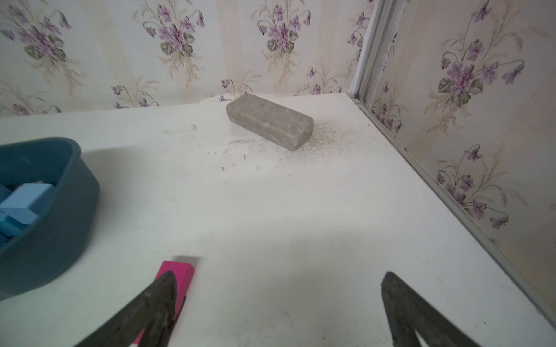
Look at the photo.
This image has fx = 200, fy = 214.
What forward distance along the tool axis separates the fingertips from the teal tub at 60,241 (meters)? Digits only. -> 0.075
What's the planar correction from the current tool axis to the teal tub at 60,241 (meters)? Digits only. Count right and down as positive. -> [-0.210, 0.051]
